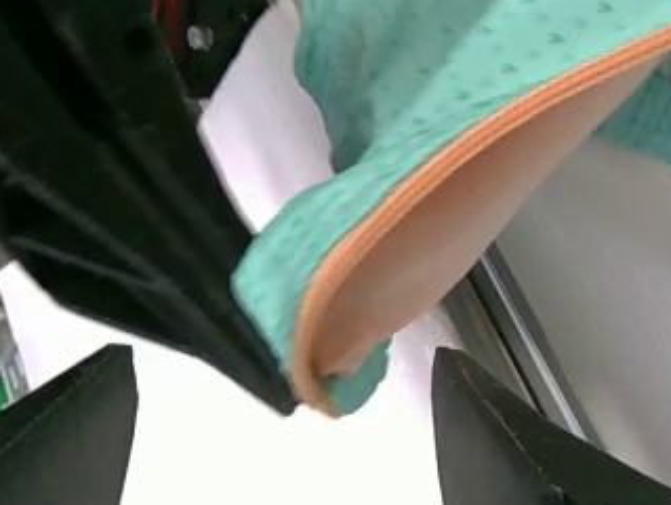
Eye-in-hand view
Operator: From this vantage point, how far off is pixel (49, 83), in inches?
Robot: 6.5
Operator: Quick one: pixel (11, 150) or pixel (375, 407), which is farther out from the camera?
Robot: pixel (375, 407)
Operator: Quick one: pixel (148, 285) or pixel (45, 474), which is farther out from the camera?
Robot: pixel (148, 285)
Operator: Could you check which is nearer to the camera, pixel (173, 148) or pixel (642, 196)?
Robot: pixel (173, 148)
